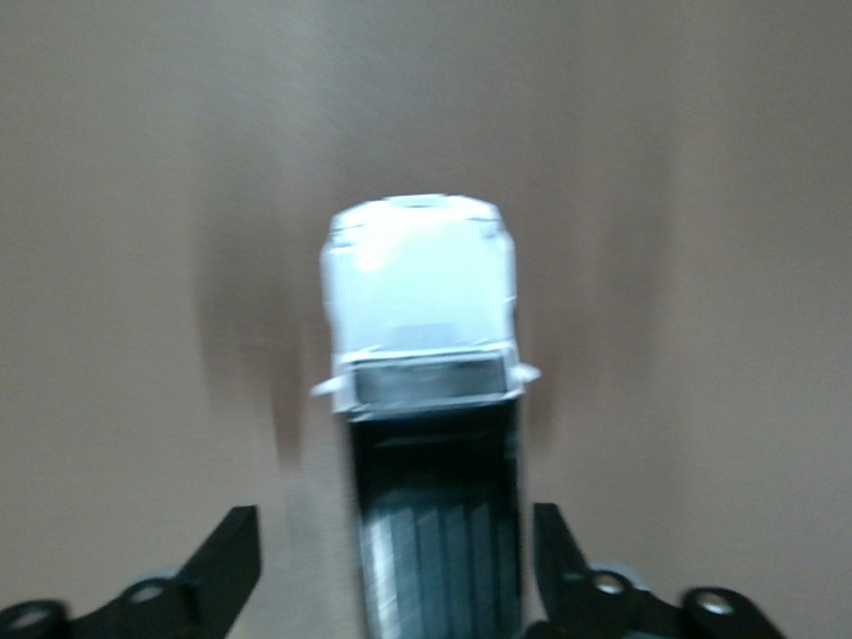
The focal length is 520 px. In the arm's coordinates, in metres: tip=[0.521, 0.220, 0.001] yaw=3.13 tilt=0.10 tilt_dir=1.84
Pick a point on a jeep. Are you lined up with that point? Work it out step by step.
Jeep: at (420, 306)
Going straight down, the gripper lands at: (397, 520)
Error right in the image ≈ 0.009 m
Error up in the image ≈ 0.072 m
Image right, in the arm's axes = (cos(yaw), sin(yaw)) = (cos(3.13), sin(3.13)) = (-1.000, 0.012)
Image up, in the arm's axes = (-sin(yaw), cos(yaw)) = (-0.012, -1.000)
Move = error right · image right + error up · image up = 0.009 · (-1.000, 0.012) + 0.072 · (-0.012, -1.000) = (-0.010, -0.072) m
Goal = tip + move = (0.521, 0.220) + (-0.010, -0.072) = (0.511, 0.148) m
Distance to move = √((-0.010)² + (-0.072)²) = 0.073 m
Lined up (within 0.02 m)? 0.073 ≥ 0.02, so no
